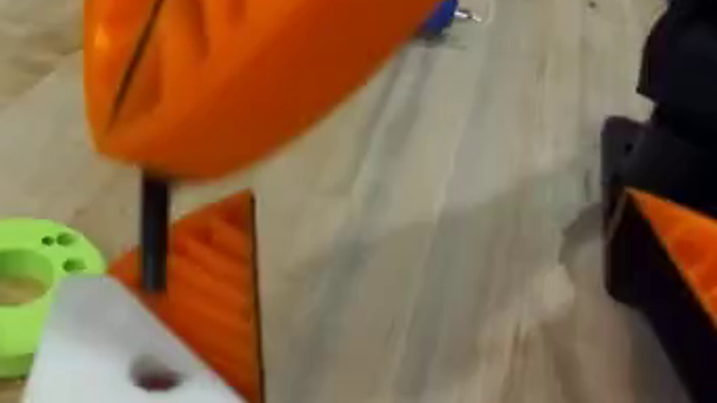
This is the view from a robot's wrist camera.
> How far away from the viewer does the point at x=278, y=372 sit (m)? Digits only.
0.352
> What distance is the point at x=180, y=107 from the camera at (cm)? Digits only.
9.4
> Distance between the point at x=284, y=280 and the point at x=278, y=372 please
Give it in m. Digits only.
0.060
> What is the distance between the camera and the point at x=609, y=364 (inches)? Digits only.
15.8
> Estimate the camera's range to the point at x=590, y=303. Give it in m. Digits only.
0.435
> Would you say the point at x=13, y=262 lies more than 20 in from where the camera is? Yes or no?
No.
